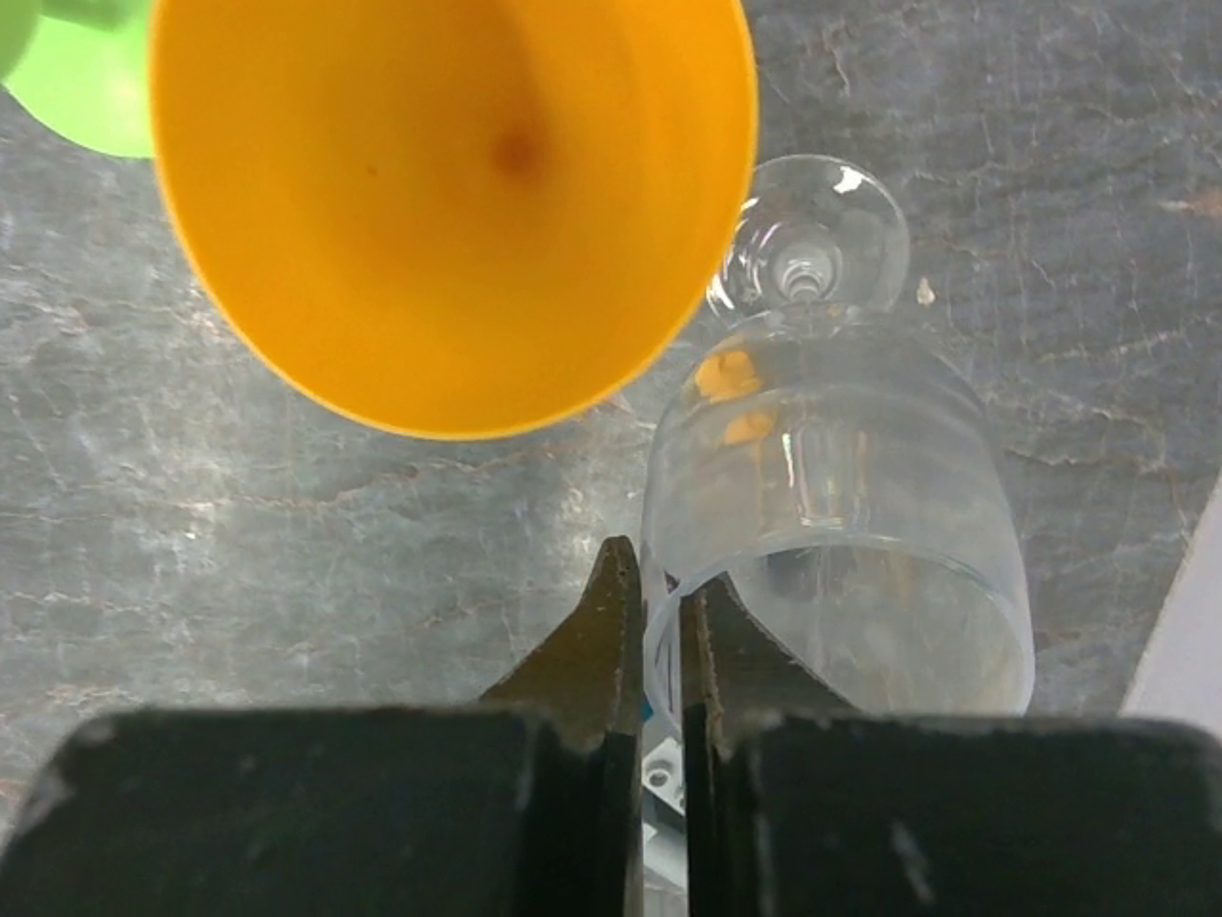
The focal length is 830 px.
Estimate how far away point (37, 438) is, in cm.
27.6
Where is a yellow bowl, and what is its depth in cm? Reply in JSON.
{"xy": [428, 201], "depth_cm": 17.8}
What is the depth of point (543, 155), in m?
0.206
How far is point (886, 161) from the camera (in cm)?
28.1
